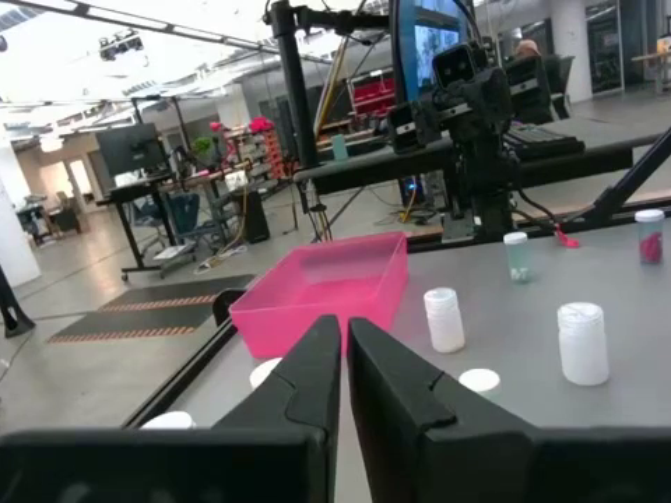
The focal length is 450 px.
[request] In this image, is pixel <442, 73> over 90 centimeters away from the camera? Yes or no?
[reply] no
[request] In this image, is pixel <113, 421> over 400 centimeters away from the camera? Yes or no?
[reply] no
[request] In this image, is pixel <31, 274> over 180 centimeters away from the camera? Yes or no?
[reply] yes
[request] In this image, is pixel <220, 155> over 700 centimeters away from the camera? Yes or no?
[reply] no
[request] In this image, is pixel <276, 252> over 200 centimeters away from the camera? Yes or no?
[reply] yes
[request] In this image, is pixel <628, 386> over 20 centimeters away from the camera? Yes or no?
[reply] yes
